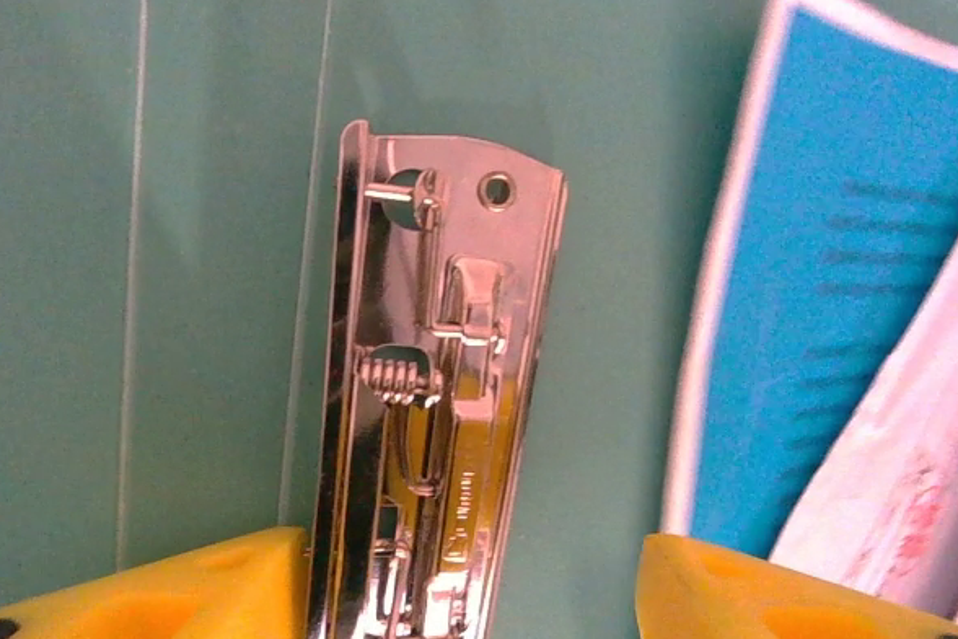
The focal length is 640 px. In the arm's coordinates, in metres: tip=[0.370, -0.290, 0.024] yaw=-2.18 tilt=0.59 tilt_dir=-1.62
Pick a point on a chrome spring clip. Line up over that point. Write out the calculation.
Chrome spring clip: at (443, 401)
Where the gripper would land: (478, 564)
Gap right in the picture ≈ -0.006 m
Gap up in the picture ≈ 0.026 m
Picture right, in the arm's axes = (cos(yaw), sin(yaw)) = (cos(-2.18), sin(-2.18)) = (-0.572, -0.820)
Picture up, in the arm's axes = (-sin(yaw), cos(yaw)) = (0.820, -0.572)
Move = gap right * picture right + gap up * picture up = -0.006 * (-0.572, -0.820) + 0.026 * (0.820, -0.572) = (0.025, -0.010) m
New position = tip + move = (0.370, -0.290) + (0.025, -0.010) = (0.395, -0.300) m
Length of the move = sqrt(0.025^2 + (-0.010)^2) = 0.027 m
Lined up to begin with (within 0.02 m)? 0.027 >= 0.02, so no
